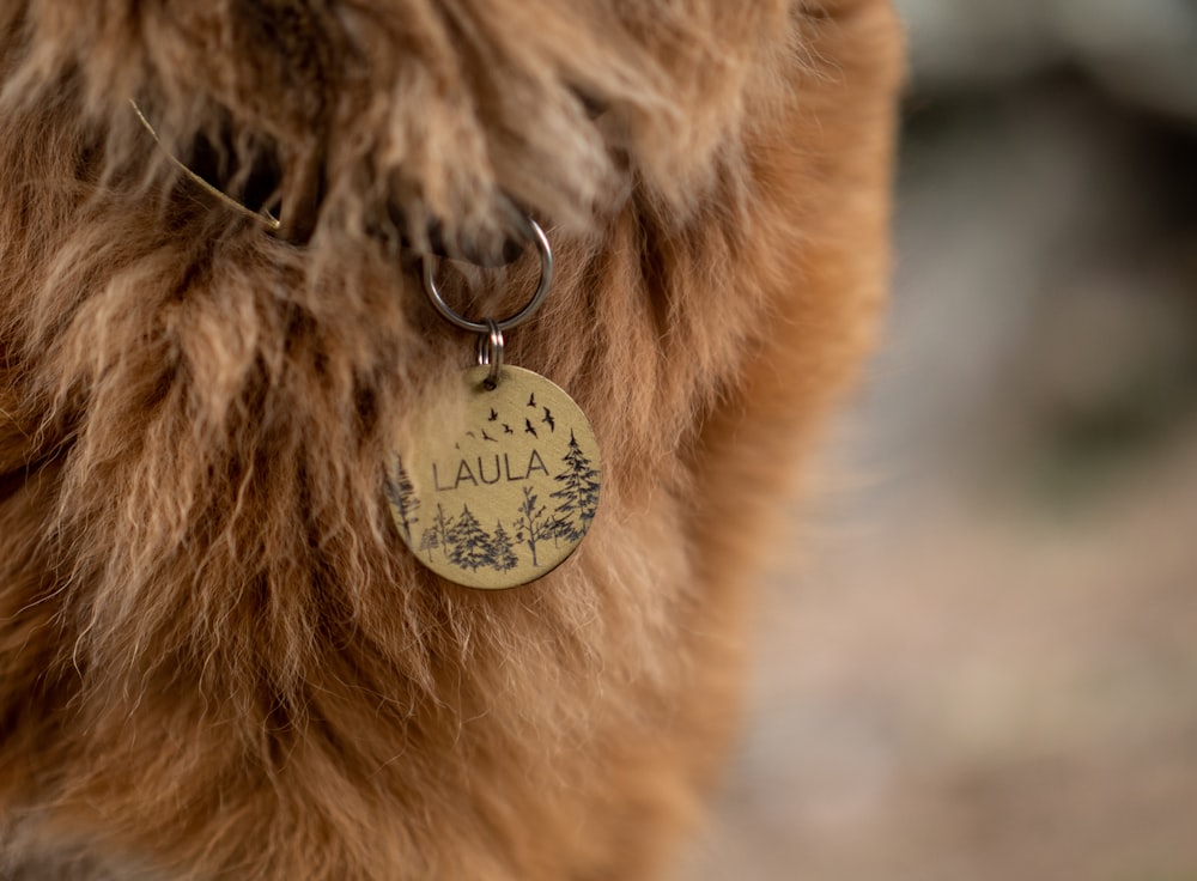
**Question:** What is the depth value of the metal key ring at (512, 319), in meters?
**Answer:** Looks like 0.250 meters.

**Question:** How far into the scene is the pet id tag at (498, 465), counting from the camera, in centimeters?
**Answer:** Its depth is about 24.8 centimeters.

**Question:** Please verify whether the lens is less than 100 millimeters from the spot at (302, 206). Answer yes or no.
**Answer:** No.

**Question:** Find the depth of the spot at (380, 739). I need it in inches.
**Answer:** Roughly 10.2 inches from the viewpoint.

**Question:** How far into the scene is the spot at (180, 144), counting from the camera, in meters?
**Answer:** About 0.238 meters.

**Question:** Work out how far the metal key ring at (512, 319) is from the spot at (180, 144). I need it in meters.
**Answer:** About 0.052 meters, straight-line.

